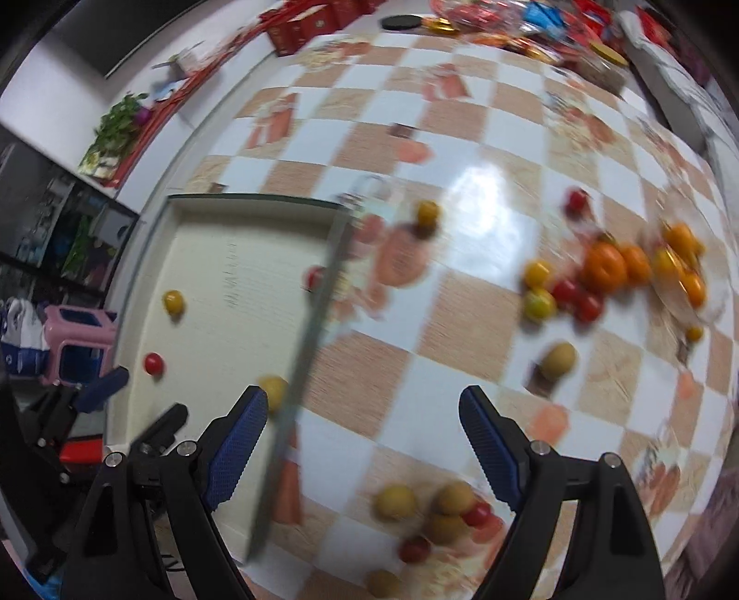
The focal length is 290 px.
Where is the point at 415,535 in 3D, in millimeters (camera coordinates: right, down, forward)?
(38, 159, 157)

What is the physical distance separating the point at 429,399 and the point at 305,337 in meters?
0.090

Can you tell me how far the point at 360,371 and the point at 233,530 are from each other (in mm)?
192

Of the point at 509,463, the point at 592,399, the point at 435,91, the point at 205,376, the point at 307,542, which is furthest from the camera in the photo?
the point at 435,91

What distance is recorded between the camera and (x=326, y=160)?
238mm

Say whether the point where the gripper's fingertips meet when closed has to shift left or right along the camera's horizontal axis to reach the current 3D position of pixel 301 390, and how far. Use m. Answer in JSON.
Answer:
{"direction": "left", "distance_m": 0.043}

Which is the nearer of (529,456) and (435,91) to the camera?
(529,456)

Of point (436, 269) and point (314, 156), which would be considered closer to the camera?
point (436, 269)

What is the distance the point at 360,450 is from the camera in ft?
0.590

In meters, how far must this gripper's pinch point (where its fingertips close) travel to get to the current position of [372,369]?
0.062

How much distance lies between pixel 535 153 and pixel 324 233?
0.692 ft

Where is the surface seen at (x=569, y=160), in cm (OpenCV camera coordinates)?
(19.9, -14.9, 18.8)

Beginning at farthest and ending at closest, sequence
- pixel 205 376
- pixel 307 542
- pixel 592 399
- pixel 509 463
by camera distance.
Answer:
1. pixel 205 376
2. pixel 307 542
3. pixel 592 399
4. pixel 509 463

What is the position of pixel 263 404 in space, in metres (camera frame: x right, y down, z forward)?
(-0.042, 0.037, 0.110)

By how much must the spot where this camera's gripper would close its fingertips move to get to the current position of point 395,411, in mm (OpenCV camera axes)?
(21, 27, 52)

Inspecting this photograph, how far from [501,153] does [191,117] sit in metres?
1.635

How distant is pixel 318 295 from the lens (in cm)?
17.5

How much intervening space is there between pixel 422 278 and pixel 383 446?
12.0 centimetres

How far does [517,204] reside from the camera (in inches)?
7.54

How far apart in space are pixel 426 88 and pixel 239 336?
0.321 meters

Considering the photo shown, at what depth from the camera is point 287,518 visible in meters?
0.178

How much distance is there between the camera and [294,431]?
19.2 cm

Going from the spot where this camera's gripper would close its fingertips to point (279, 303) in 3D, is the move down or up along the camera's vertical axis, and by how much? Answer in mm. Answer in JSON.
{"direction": "up", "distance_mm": 45}

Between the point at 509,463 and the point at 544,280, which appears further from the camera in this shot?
the point at 544,280

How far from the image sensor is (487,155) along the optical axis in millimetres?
206

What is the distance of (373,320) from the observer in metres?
0.197

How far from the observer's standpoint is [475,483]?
0.519ft
